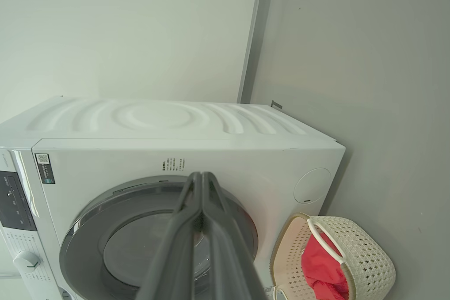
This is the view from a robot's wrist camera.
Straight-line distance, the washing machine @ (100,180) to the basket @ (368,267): 0.48 m.
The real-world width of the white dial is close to 0.05 m.
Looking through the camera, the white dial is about 0.44 m away.
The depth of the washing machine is 0.38 m.
